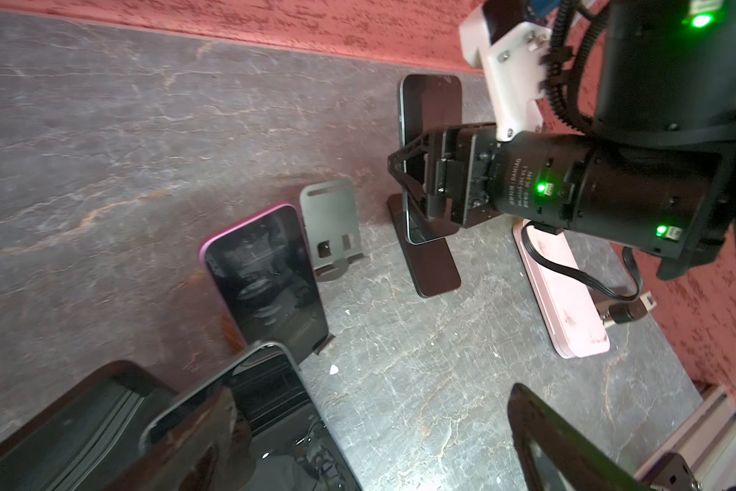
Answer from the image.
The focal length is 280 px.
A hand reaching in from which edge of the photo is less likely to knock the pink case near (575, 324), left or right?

Left.

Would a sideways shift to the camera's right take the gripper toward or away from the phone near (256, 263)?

Away from.

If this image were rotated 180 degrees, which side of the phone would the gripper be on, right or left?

Left.

